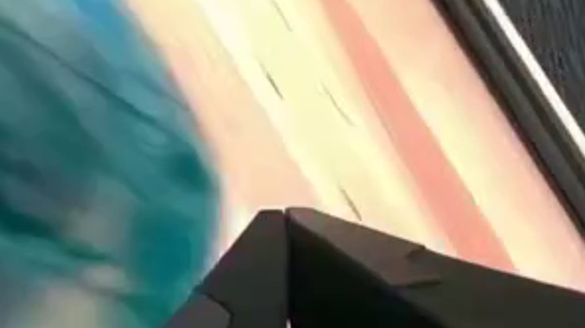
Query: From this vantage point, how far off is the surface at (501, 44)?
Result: About 436 millimetres.
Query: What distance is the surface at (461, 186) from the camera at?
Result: Approximately 427 millimetres.
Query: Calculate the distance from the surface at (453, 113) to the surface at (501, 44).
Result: Straight line: 56 millimetres.
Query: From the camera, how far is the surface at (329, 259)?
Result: About 86 millimetres.
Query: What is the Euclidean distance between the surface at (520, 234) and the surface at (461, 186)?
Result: It's about 50 millimetres.
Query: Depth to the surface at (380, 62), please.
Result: Around 423 millimetres.
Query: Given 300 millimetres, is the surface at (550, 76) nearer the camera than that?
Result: No.
